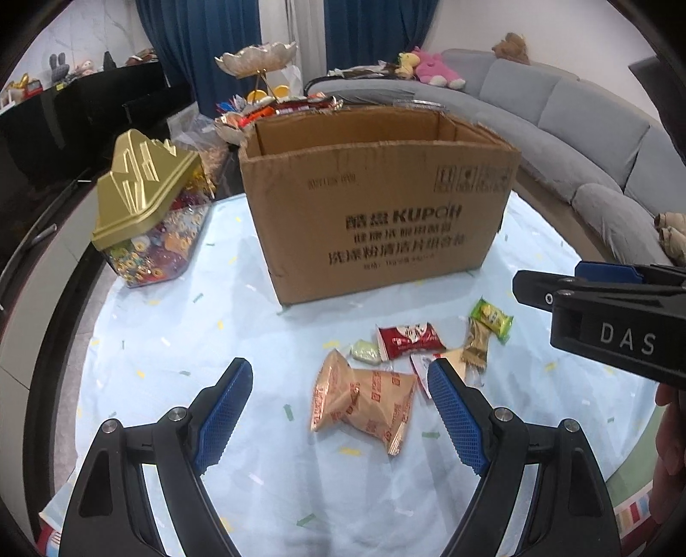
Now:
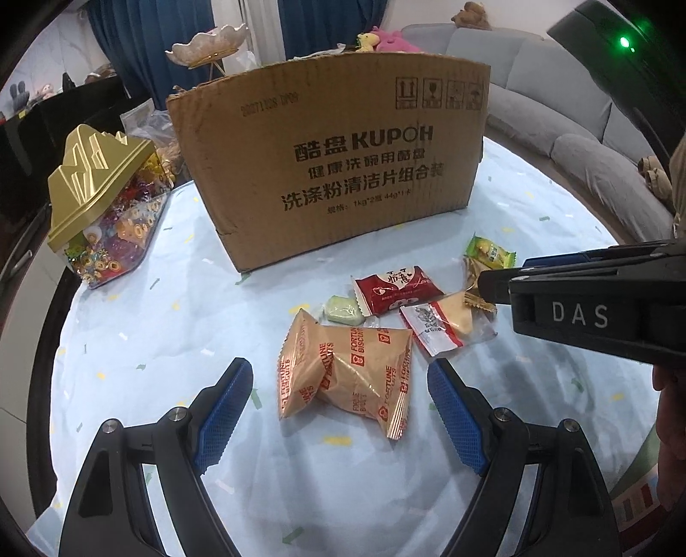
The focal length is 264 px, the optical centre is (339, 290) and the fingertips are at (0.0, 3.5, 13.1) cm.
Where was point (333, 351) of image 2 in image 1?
[359, 389]
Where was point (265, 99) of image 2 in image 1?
[328, 177]
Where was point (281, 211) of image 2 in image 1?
[326, 264]
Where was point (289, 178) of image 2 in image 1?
[337, 241]
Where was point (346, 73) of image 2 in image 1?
[397, 161]
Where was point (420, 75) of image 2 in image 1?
[459, 163]
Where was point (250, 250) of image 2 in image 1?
[294, 289]
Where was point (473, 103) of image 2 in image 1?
[500, 187]
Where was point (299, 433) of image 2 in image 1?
[323, 443]
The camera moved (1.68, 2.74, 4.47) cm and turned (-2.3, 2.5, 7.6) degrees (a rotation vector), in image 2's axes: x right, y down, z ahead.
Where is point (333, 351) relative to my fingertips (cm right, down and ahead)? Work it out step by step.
In image 1: (359, 389)
Lens distortion: too large to triangulate
Estimated depth ≈ 12.2 cm
Right of the camera = (x − centre x) × depth ÷ focal length = (333 − 339) × 12.2 ÷ 264 = -0.3 cm
Down from the camera = (y − centre y) × depth ÷ focal length = (351 − 290) × 12.2 ÷ 264 = 2.8 cm
Offset = (right, down, depth) − fingertips = (-0.3, 2.8, 12.2) − (0.0, 3.5, 13.1) = (-0.3, -0.7, -0.9) cm
If I closed now, would that point be between the fingertips? yes
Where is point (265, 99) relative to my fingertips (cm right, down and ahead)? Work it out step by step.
In image 1: (328, 177)
Lens distortion: too large to triangulate
Estimated depth ≈ 11.5 cm
Right of the camera ≈ -4.2 cm
Down from the camera ≈ -10.7 cm
Offset = (right, down, depth) − fingertips = (-4.2, -10.7, 11.5) − (0.0, 3.5, 13.1) = (-4.2, -14.2, -1.6) cm
If I closed now, would that point be between the fingertips? no
